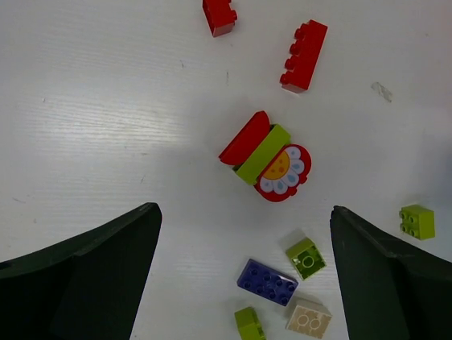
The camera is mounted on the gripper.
**Question:** If this photo were flipped upside down, would the lime brick at (306, 256) appear below the beige brick at (309, 318)?
**Answer:** Yes

**Question:** Treating the image as a 2D array with row 0 at the bottom, is the lime brick at (306, 256) in a higher-numbered row than the small red brick at (219, 10)?
**Answer:** No

**Question:** Is it accurate to tell a viewer of this photo that the long red brick at (304, 55) sits on the left side of the small red brick at (219, 10)?
**Answer:** No

**Question:** As the camera sees it, on which side, right or left, is the small red brick at (219, 10) free to be touched without a sideways swipe also catching the long red brick at (304, 55)?
**Answer:** Left

